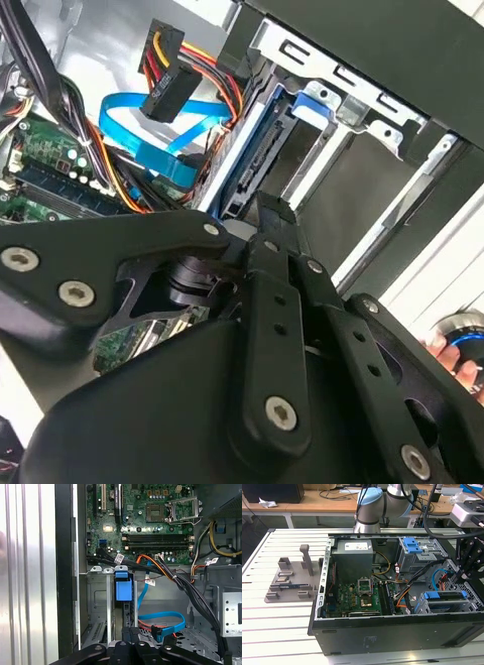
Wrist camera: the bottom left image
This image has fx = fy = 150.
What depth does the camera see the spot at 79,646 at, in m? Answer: 0.195 metres
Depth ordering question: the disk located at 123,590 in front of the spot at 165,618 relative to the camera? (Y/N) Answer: Y
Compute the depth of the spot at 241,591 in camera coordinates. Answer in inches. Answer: 8.2 inches
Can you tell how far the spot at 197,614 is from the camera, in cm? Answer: 30.2 centimetres
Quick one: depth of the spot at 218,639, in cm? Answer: 22.4 centimetres
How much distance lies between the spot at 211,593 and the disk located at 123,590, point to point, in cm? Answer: 25.7 centimetres
